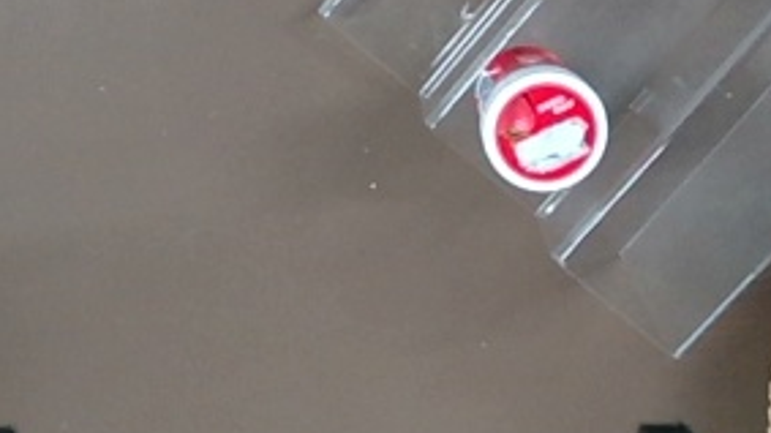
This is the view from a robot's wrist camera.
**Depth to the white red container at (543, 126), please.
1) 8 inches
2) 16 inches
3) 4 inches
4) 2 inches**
2

